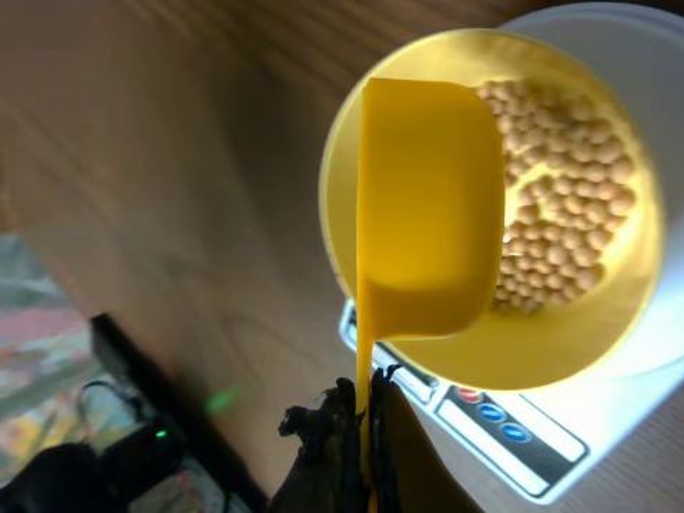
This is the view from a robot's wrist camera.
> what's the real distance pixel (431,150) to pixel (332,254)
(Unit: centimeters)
9.9 cm
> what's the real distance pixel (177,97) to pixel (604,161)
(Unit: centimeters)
32.9 cm
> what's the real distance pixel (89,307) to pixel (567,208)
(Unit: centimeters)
65.1 cm
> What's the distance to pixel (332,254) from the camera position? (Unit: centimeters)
19.2 cm
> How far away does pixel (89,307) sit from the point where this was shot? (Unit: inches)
25.3 in
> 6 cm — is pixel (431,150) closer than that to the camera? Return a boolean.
false
